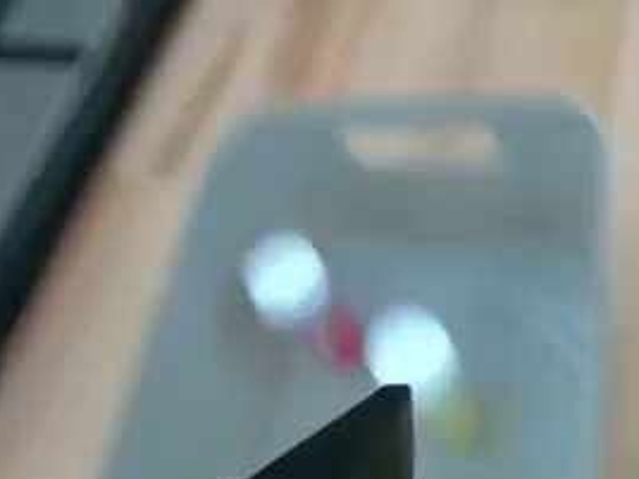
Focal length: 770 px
distance from camera to the surface at (563, 10)? (Unit: meters) Return JSON. -> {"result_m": 0.384}
Is the surface at (299, 210) more remote from the camera than the surface at (96, 117)? Return JSON. -> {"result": false}
Which is closest to the camera between the surface at (46, 15) and the surface at (191, 220)? Return JSON. -> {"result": "surface at (191, 220)"}
How much distance separates the camera from the surface at (232, 48)? (Unit: meters) Return JSON. -> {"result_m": 0.452}
